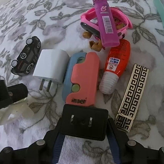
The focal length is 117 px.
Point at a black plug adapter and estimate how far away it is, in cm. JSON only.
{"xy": [85, 122], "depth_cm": 8.9}
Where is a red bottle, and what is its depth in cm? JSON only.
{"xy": [117, 63], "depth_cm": 13.2}
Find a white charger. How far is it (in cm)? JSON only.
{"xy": [51, 66], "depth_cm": 14.4}
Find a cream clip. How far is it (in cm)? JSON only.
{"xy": [14, 114], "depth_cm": 12.7}
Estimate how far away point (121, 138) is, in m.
0.080
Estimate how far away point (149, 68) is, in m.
0.139
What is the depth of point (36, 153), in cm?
6.4
